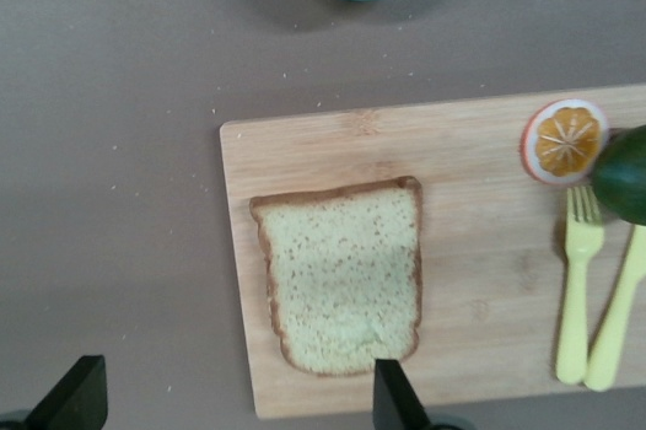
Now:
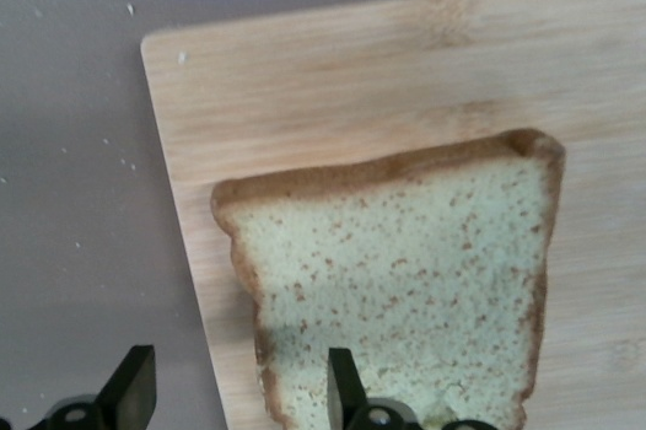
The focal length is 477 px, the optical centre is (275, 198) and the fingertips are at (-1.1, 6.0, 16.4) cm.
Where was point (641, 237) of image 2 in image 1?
[478, 237]
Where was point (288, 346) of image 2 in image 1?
[284, 286]
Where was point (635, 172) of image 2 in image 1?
[468, 200]
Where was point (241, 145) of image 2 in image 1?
[265, 179]
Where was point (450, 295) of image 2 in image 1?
[370, 260]
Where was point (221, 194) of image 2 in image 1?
[254, 201]
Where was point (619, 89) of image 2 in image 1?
[453, 158]
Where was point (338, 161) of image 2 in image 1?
[313, 189]
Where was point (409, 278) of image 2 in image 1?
[348, 249]
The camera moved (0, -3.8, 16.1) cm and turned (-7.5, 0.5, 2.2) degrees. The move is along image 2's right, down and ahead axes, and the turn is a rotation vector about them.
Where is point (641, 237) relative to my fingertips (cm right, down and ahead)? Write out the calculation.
Match in image 1: (478, 237)
Lens distortion: small
With the camera's turn undone = (478, 237) rotated by (7.5, -0.5, -2.2) degrees = (473, 167)
Disparity in x = 473 − 641 = -168 px
Pixels from centre = 473 − 275 = 198 px
Depth = (focal length × move right − pixels from centre × move ahead) / disparity = (477 × 0 − 198 × 16.1) / (-168) = (0 − 3187.8) / (-168) = -3187.8 / (-168) = 19.0 cm
Right of the camera ≈ 14.8 cm
Down from the camera ≈ 1.6 cm
Offset = (right, down, depth) − fingertips = (14.8, 1.6, 19.0) − (-1.1, 6.0, 16.4) = (15.9, -4.4, 2.6) cm
If I closed now, would that point be between the fingertips? no
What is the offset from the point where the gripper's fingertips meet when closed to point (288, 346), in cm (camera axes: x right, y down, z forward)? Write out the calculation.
Match in image 1: (284, 286)
Lens distortion: small
With the camera's turn undone = (284, 286) rotated by (7.5, -0.5, -2.2) degrees = (282, 222)
Disparity in y = 222 − 346 = -124 px
Pixels from centre = 222 − 198 = 24 px
Depth = (focal length × move down − pixels from centre × move ahead) / disparity = (477 × (-3.8) − 24 × 16.1) / (-124) = (-1812.6 − 386.4) / (-124) = -2199 / (-124) = 17.7 cm
Right of the camera = (x − centre x) × depth / focal length = (288 − 275) × 17.7 / 477 = 0.5 cm
Down from the camera = (y − centre y) × depth / focal length = (346 − 198) × 17.7 / 477 = 5.5 cm
Offset = (right, down, depth) − fingertips = (0.5, 5.5, 17.7) − (-1.1, 6.0, 16.4) = (1.6, -0.5, 1.3) cm
If I closed now, would that point be between the fingertips? maybe
